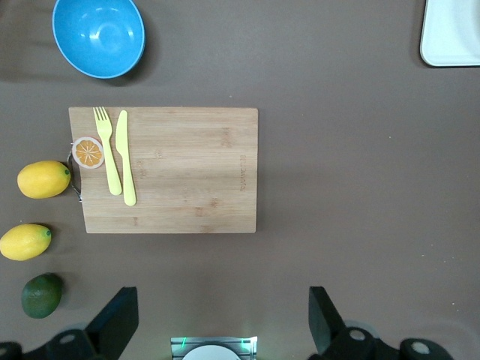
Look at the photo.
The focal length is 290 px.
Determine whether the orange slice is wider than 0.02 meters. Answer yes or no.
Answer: Yes
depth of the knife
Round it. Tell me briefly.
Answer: Maybe 0.51 meters.
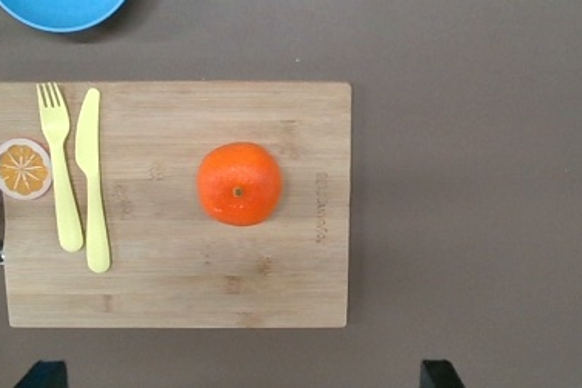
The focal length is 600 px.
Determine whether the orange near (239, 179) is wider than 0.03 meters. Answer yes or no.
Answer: Yes
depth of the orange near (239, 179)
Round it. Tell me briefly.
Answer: Maybe 0.50 meters.
